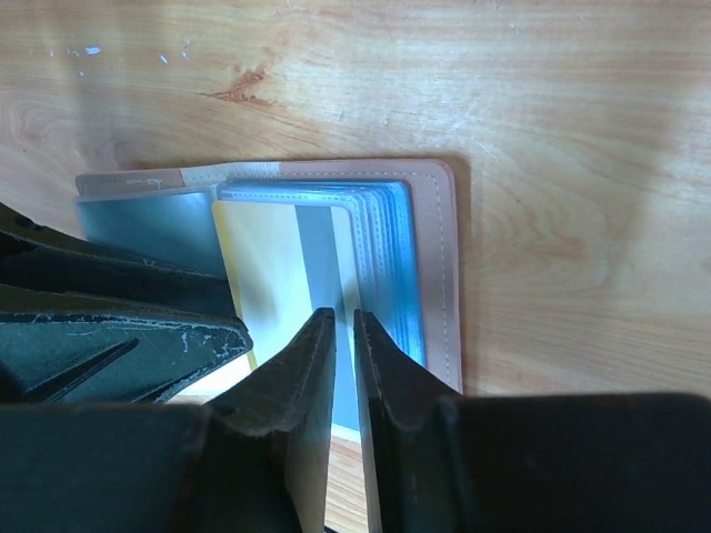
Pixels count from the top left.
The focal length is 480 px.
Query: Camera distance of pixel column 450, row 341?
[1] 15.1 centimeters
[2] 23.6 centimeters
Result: [1]
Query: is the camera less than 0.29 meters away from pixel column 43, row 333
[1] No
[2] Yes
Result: [2]
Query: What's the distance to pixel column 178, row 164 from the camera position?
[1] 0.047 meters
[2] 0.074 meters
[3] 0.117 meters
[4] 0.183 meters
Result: [4]
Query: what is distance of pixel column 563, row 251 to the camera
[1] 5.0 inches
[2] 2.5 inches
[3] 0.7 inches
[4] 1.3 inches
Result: [1]
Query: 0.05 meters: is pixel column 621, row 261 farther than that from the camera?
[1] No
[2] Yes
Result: [2]
